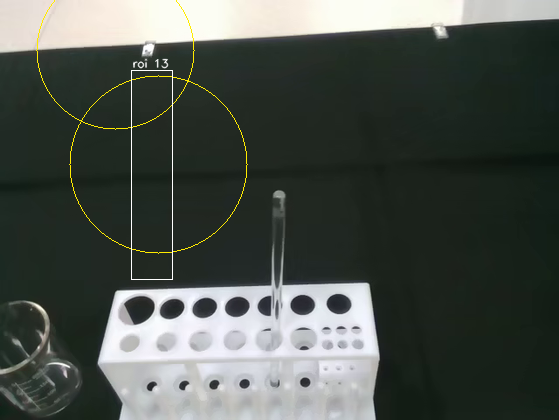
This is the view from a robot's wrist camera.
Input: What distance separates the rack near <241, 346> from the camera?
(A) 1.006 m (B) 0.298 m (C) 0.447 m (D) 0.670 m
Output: C
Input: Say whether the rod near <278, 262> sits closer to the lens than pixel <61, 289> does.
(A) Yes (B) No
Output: A
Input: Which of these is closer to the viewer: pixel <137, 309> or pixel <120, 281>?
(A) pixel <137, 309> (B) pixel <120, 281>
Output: A
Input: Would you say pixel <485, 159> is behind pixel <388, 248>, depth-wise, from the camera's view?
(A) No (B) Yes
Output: B
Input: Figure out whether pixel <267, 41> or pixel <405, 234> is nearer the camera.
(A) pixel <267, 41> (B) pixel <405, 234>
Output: B
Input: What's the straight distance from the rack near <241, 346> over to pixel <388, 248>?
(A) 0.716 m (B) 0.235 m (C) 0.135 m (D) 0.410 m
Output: B
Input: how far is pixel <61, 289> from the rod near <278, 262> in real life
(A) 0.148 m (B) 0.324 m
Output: B
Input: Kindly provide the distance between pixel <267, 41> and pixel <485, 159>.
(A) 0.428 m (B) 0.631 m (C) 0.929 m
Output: A
